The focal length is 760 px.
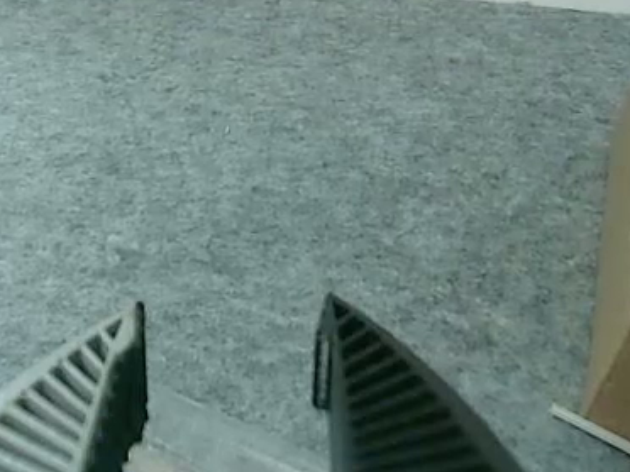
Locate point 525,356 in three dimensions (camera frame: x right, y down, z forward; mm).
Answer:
(84, 48, 323)

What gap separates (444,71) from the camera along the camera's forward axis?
47.2 cm

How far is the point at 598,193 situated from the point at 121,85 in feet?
0.881

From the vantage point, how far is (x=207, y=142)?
1.335 ft

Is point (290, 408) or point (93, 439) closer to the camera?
point (93, 439)

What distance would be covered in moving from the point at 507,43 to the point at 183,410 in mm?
336

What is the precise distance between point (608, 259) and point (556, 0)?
0.936 ft

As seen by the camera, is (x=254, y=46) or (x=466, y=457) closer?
(x=466, y=457)

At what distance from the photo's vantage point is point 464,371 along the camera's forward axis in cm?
31.3

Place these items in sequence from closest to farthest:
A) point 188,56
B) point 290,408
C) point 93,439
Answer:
point 93,439, point 290,408, point 188,56

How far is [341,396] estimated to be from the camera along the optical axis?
109 millimetres

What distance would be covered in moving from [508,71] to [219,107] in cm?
17.8

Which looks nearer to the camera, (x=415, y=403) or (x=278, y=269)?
(x=415, y=403)

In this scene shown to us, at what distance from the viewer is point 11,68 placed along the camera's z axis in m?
0.452

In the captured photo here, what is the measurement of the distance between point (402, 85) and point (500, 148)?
7.5 cm

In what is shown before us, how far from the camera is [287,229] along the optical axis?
0.363 m

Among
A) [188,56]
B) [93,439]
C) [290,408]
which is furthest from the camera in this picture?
[188,56]

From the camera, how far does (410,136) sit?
0.423 meters

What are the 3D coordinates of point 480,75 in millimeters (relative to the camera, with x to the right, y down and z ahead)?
(99, -97, 470)

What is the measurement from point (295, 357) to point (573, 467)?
10.8 cm

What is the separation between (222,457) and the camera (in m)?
0.264

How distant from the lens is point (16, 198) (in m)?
0.371

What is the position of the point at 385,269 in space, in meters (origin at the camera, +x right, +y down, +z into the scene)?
(0.031, 0.015, 0.350)
